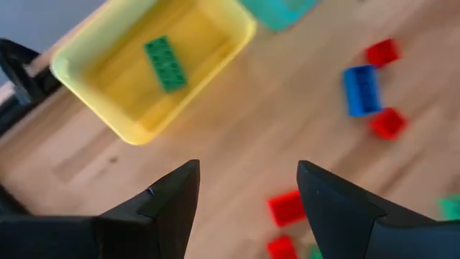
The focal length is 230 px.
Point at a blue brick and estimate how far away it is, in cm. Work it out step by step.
Position in the image: (360, 75)
Endpoints: (358, 66), (366, 114)
Size in pixels = sqrt((366 - 358)^2 + (114 - 66)^2) = 49 px
Real size ≈ 6.6 cm
Distance = focal length * real size / size in pixels = 230 * 6.6 / 49 = 31.0 cm
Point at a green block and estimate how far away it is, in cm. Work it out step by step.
Position in the image: (159, 50)
Endpoints: (154, 39), (177, 89)
Size in pixels = sqrt((177 - 154)^2 + (89 - 39)^2) = 55 px
Real size ≈ 6.6 cm
Distance = focal length * real size / size in pixels = 230 * 6.6 / 55 = 27.6 cm
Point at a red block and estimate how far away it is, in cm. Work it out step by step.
Position in the image: (286, 206)
Endpoints: (282, 195), (292, 222)
Size in pixels = sqrt((292 - 282)^2 + (222 - 195)^2) = 29 px
Real size ≈ 3.7 cm
Distance = focal length * real size / size in pixels = 230 * 3.7 / 29 = 29.3 cm
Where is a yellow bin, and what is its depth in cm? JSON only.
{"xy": [101, 65], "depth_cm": 29.0}
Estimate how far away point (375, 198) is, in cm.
7.0
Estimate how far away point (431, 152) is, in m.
0.339
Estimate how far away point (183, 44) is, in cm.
30.3
